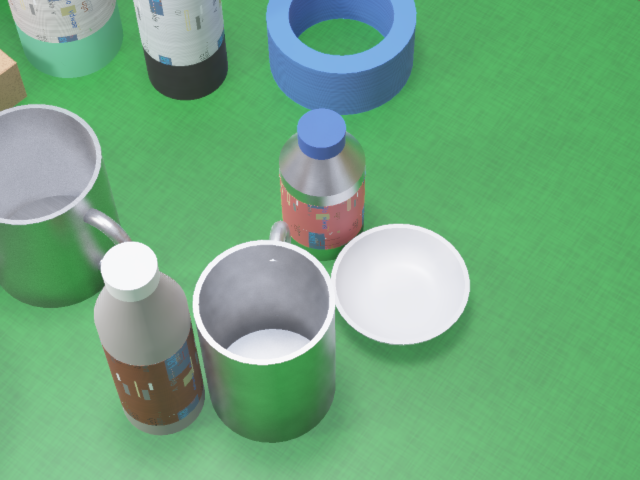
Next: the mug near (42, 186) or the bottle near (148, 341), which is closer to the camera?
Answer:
the bottle
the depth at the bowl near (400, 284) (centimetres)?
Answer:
90.0 centimetres
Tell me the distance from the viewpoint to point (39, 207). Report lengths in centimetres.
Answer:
93.7 centimetres
